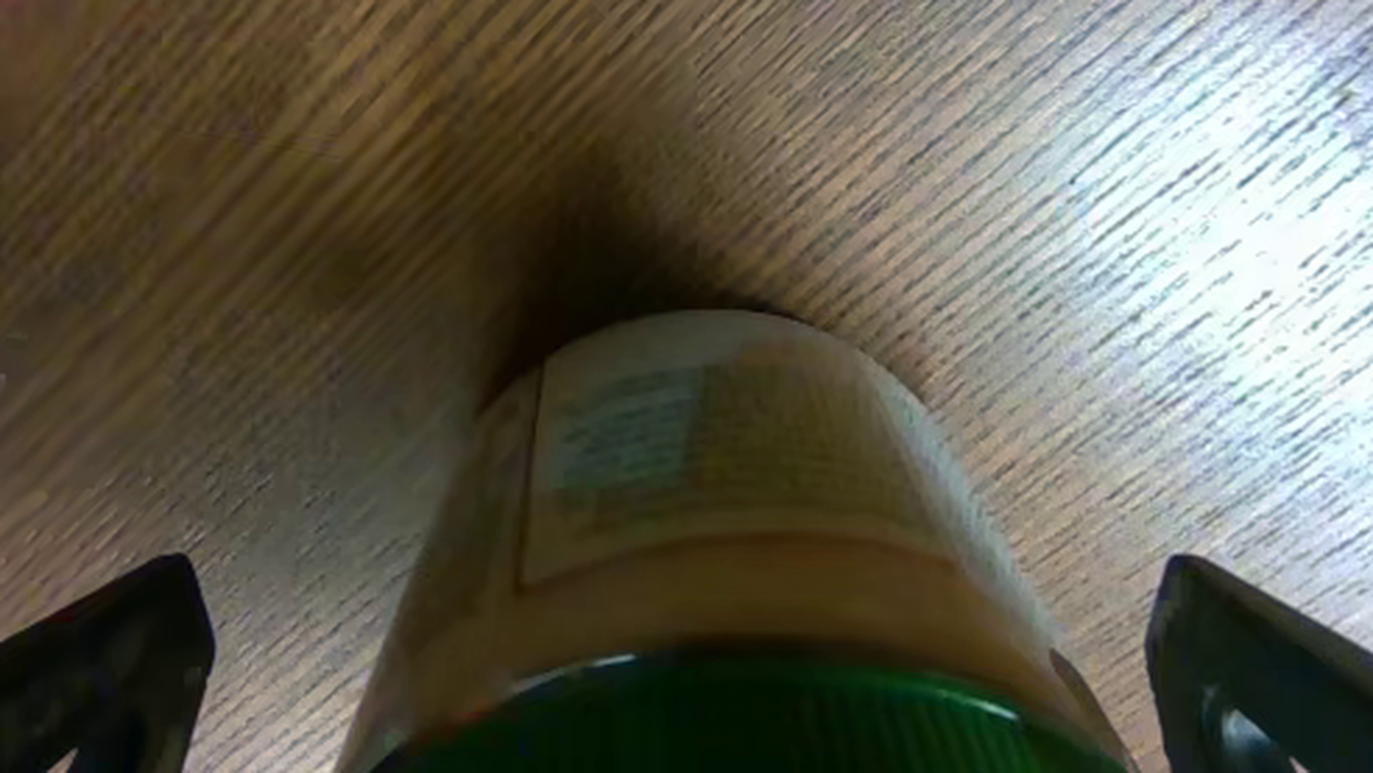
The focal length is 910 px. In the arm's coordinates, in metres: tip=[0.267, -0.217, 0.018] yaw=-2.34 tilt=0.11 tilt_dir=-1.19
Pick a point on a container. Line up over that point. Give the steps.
Container: at (718, 595)
Spot straight below the gripper: (680, 463)
Gap right in the picture ≈ 0.001 m
Gap up in the picture ≈ 0.022 m (measured parallel to the ground, though from here the point appears below the landing spot)
Picture right, in the arm's axes = (cos(yaw), sin(yaw)) = (cos(-2.34), sin(-2.34)) = (-0.696, -0.718)
Picture up, in the arm's axes = (-sin(yaw), cos(yaw)) = (0.718, -0.696)
Move = gap right × picture right + gap up × picture up = 0.001 × (-0.696, -0.718) + 0.022 × (0.718, -0.696) = (0.015, -0.016) m
Goal = tip + move = (0.267, -0.217) + (0.015, -0.016) = (0.282, -0.233) m
Length of the move = √(0.015² + (-0.016)²) = 0.022 m
Lined up before moving (within 0.02 m)? 0.022 ≥ 0.02, so no
